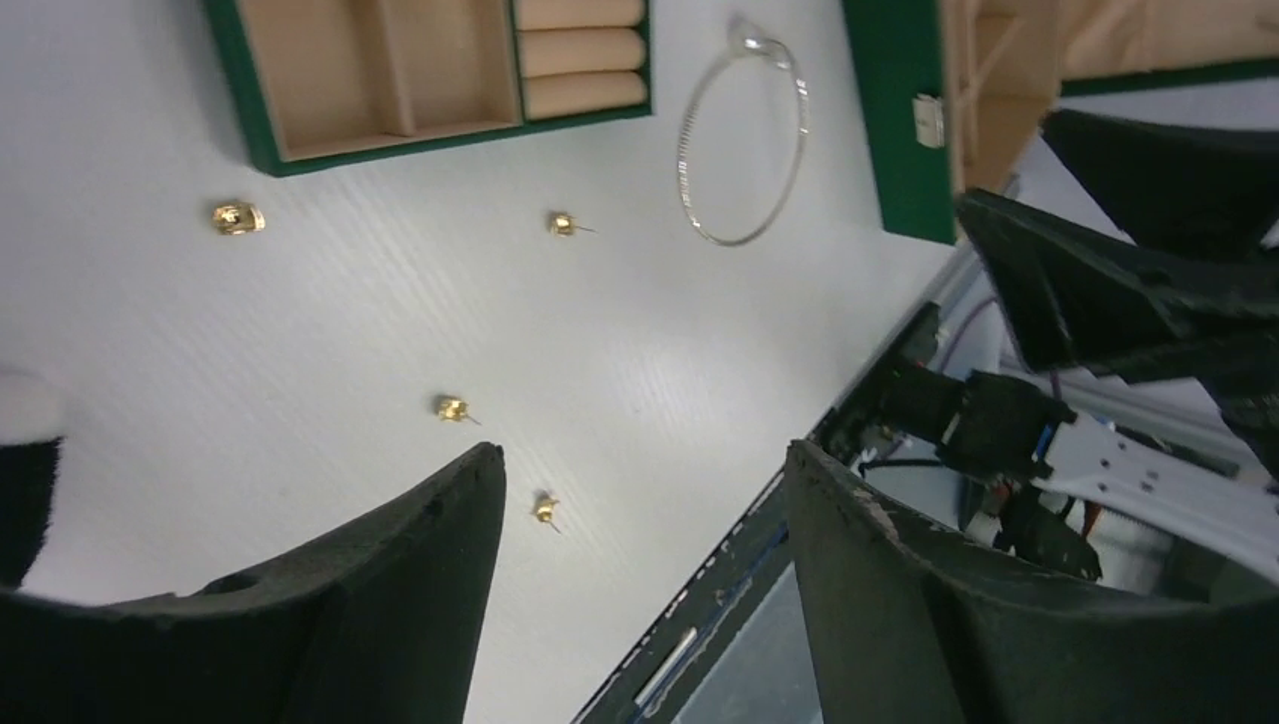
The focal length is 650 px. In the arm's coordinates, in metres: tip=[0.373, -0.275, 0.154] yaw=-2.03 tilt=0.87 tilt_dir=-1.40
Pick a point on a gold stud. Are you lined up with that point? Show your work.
Gold stud: at (237, 217)
Spot straight below the gripper: (378, 303)
Gap right in the image ≈ -0.040 m
Gap up in the image ≈ 0.038 m
Image right, in the arm's axes = (cos(yaw), sin(yaw)) = (cos(-2.03), sin(-2.03)) = (-0.443, -0.896)
Image up, in the arm's axes = (-sin(yaw), cos(yaw)) = (0.896, -0.443)
Move = gap right * image right + gap up * image up = -0.040 * (-0.443, -0.896) + 0.038 * (0.896, -0.443) = (0.052, 0.019) m
New position = tip + move = (0.373, -0.275) + (0.052, 0.019) = (0.425, -0.256) m
Length of the move = sqrt(0.052^2 + 0.019^2) = 0.055 m
Lined up (within 0.02 m)? 0.055 >= 0.02, so no
